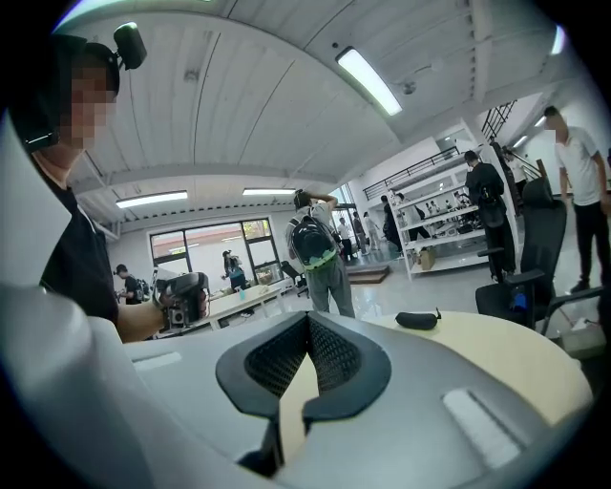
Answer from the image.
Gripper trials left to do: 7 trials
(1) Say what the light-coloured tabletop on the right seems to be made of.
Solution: Wood or wood laminate
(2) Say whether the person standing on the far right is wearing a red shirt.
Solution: No, that person is wearing a white shirt.
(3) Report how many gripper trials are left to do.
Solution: There are 7 trials left to do.
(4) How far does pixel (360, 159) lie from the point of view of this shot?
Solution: 3.15 meters
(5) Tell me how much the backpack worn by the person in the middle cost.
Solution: Can't tell from the photo
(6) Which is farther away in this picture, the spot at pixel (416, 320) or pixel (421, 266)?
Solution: pixel (421, 266)
